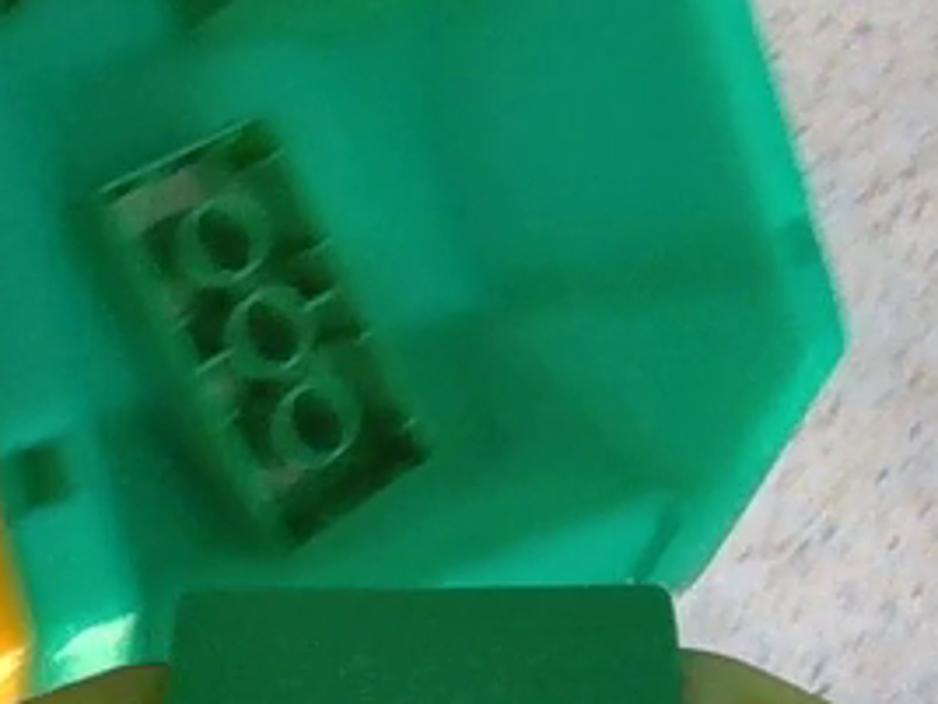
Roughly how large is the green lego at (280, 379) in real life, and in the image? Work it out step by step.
True span ~ 6.2 cm
Edge pixels: (176, 156), (342, 512)
Apparent span = sqrt((342 - 176)**2 + (512 - 156)**2) = 393 px
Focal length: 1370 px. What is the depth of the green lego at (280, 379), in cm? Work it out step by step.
Depth = focal length * true span / apparent span = 1370 * 6.2 / 393 = 21.6 cm
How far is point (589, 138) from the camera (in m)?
0.22
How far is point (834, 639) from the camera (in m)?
0.29
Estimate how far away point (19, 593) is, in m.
0.14
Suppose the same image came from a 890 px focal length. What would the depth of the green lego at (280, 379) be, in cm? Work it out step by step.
Depth = focal length * true span / apparent span = 890 * 6.2 / 393 = 14.0 cm
